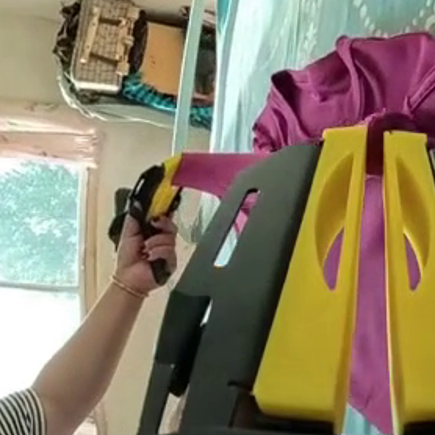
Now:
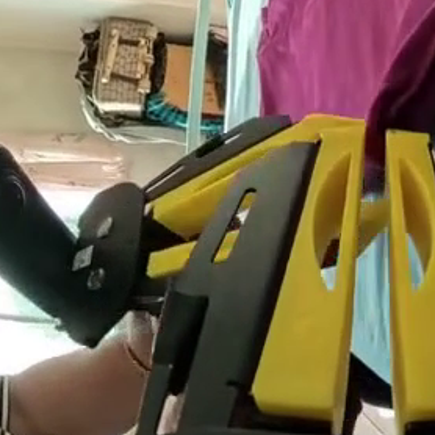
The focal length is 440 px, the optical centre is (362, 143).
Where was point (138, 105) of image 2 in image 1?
[115, 86]
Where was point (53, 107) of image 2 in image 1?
[29, 76]
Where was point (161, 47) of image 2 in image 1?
[142, 27]
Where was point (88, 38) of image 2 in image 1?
[67, 12]
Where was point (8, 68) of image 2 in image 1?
out of view
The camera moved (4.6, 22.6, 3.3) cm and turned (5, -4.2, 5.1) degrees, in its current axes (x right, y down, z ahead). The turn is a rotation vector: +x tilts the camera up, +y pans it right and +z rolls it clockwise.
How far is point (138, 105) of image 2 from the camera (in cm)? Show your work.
Match in image 1: (115, 86)
Lens distortion: too large to triangulate
Depth: about 245.0 cm
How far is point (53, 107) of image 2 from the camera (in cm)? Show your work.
Match in image 1: (29, 76)
Lens distortion: too large to triangulate
Depth: about 284.8 cm
